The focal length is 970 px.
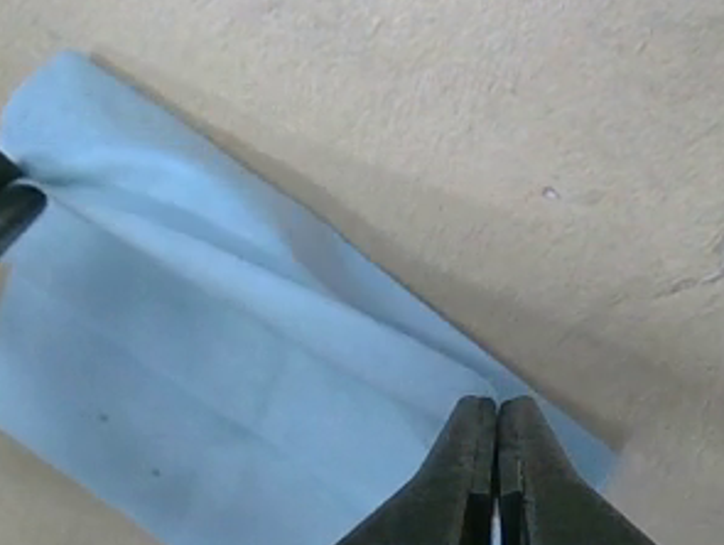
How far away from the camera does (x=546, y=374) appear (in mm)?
181

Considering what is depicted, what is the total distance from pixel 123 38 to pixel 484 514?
5.57 inches

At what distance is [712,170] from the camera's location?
16.0 centimetres

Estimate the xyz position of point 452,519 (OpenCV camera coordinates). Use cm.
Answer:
(0.9, 2.4, 9.4)

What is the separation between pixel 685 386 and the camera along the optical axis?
17.0 cm

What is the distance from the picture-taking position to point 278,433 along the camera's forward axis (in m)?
0.207

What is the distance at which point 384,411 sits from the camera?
0.636 ft

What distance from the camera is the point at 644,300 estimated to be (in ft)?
0.558

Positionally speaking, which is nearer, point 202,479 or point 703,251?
point 703,251

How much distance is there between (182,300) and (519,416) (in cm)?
9.8

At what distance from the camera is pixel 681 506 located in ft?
0.574

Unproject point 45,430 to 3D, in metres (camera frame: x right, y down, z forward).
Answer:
(-0.073, 0.037, 0.236)

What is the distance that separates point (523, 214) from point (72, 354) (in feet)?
0.363

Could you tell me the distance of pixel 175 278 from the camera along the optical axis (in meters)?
0.208

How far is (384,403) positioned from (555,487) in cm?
9.3

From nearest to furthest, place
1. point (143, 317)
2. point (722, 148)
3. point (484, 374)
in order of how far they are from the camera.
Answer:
1. point (722, 148)
2. point (484, 374)
3. point (143, 317)

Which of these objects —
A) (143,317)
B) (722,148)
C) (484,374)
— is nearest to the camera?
(722,148)

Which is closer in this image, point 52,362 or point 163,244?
point 163,244

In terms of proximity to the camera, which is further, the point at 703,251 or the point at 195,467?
the point at 195,467

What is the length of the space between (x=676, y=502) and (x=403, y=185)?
0.079 metres

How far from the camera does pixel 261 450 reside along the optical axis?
0.690 ft

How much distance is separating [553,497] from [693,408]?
0.269 feet

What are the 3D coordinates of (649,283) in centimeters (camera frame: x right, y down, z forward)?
(5.2, 0.2, 16.9)
